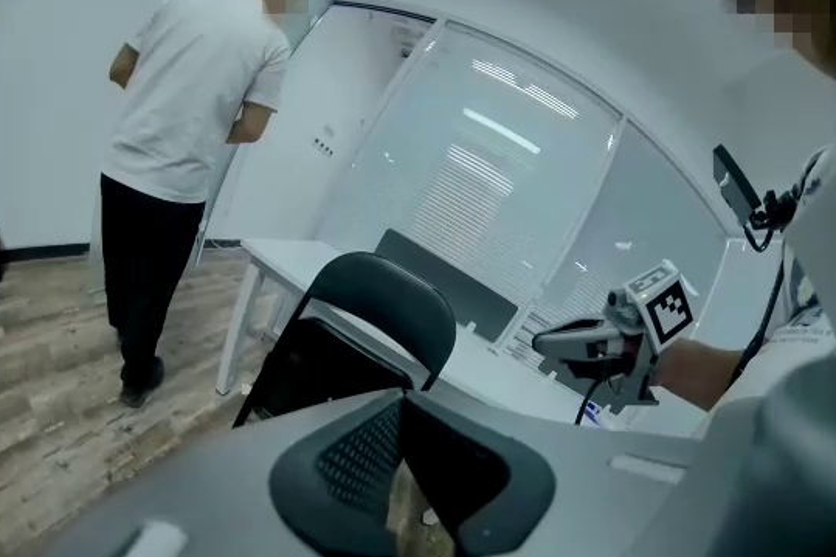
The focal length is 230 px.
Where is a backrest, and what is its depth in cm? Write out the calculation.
Pixel: (373, 289)
Edges: (319, 274), (451, 350)
Apparent size = sqrt((451 - 319)**2 + (350 - 274)**2) = 152 px
Actual size ~ 39.6 cm
Depth = focal length * actual size / apparent size = 230 * 39.6 / 152 = 59.9 cm
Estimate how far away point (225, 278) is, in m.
1.580
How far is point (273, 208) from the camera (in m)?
2.114
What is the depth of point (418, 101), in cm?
104.9
